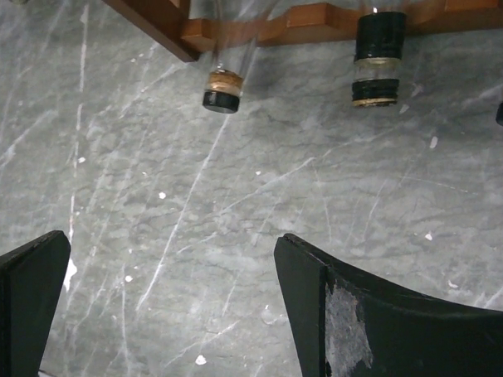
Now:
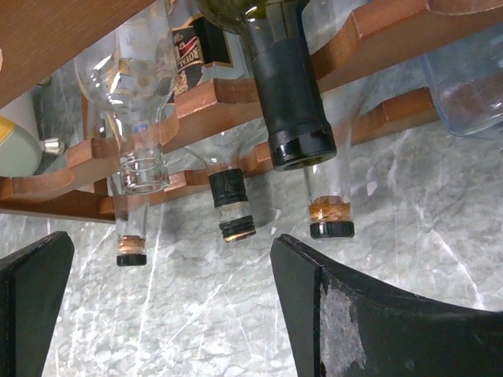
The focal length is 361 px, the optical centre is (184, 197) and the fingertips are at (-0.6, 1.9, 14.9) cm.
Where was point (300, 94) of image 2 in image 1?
out of view
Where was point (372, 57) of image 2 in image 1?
out of view
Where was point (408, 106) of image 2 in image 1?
out of view
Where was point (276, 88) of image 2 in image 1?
out of view
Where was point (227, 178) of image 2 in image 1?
[390, 24]
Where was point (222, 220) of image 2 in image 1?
[361, 78]
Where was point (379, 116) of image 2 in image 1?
out of view
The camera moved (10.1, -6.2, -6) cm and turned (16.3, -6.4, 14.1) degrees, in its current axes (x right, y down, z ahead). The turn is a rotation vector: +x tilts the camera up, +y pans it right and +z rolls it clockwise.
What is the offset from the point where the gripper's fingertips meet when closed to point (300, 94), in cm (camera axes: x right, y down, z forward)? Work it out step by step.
Match in image 1: out of view, so can't triangulate
Depth by eye ≈ 16.4 cm
Right of the camera = (x - centre x) * depth / focal length = (300 - 184) * 16.4 / 361 = 5.3 cm
Down from the camera = (y - centre y) * depth / focal length = (94 - 197) * 16.4 / 361 = -4.7 cm
From the fingertips = (right, down, depth) - fingertips = (5.3, -4.7, 16.4) - (-0.6, 1.9, 14.9) = (5.9, -6.6, 1.5) cm
Between the fingers? no
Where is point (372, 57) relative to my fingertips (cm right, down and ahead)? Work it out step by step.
Match in image 1: out of view, so can't triangulate
Depth by eye ≈ 16.6 cm
Right of the camera = (x - centre x) * depth / focal length = (372 - 184) * 16.6 / 361 = 8.6 cm
Down from the camera = (y - centre y) * depth / focal length = (57 - 197) * 16.6 / 361 = -6.4 cm
From the fingertips = (right, down, depth) - fingertips = (8.6, -6.4, 16.6) - (-0.6, 1.9, 14.9) = (9.2, -8.3, 1.7) cm
Between the fingers? no
